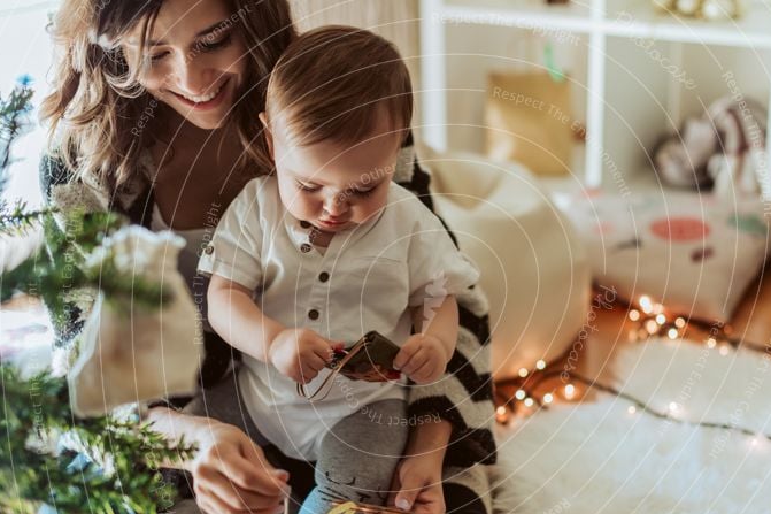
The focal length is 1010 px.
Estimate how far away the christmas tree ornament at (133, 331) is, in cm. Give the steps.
Edges: (138, 227), (94, 417)
True size ≈ 13.0 cm
Size in the image = √((138 − 94)² + (417 − 227)²) = 195 px
Distance from the camera = focal length × true size ÷ size in the image = 1010 × 13.0 ÷ 195 = 67.3 cm
